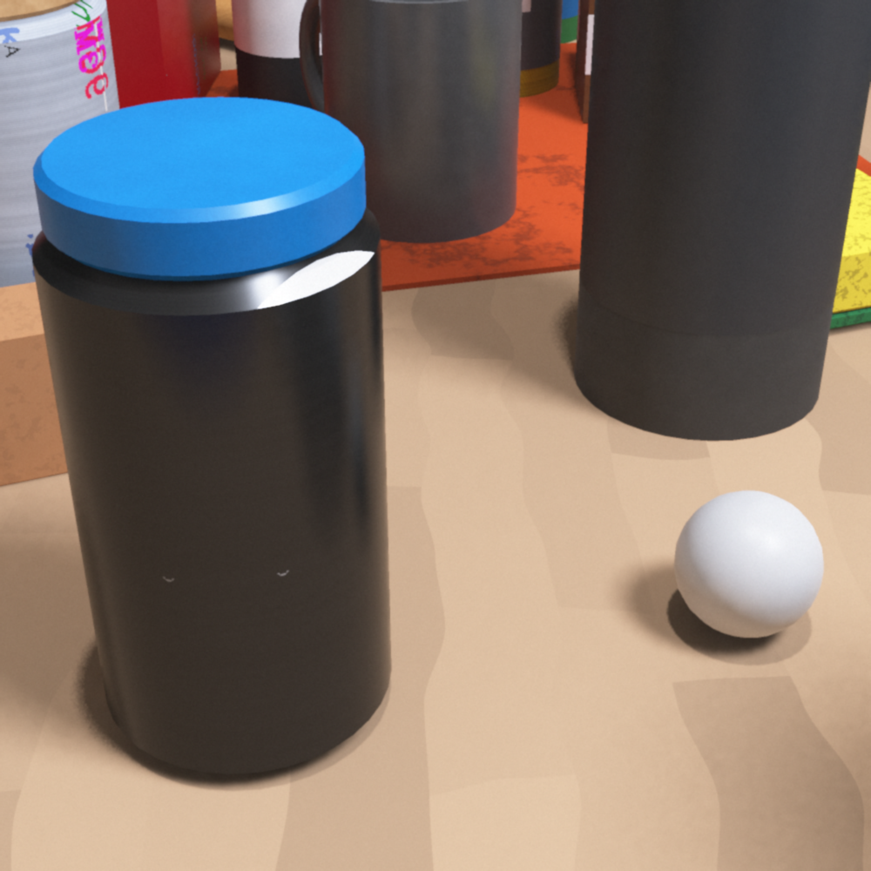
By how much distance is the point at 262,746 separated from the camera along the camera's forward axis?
33.5 cm

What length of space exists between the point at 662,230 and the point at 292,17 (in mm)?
314

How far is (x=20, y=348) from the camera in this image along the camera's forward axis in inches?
16.98

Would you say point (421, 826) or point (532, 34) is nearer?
point (421, 826)

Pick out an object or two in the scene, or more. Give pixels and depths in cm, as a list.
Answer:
- mug (423, 106): 57.3 cm
- jar (222, 421): 28.6 cm

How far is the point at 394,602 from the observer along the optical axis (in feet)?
1.321

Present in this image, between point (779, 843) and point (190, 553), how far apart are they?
0.151 m

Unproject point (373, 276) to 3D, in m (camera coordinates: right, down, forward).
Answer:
(-0.013, -0.034, 0.299)

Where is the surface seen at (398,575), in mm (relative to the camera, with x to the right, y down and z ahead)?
(-11, 41, 413)

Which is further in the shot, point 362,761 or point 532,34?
point 532,34

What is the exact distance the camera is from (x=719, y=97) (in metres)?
0.413

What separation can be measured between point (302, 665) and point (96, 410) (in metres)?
0.078

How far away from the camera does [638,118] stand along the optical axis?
43.0cm

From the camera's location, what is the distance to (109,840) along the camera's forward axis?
32.8 cm

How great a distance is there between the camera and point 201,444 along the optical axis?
0.288 meters

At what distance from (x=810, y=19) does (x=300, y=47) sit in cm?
30.8

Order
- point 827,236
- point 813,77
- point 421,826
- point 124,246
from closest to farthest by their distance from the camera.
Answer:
point 124,246
point 421,826
point 813,77
point 827,236

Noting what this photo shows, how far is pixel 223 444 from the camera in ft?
0.948
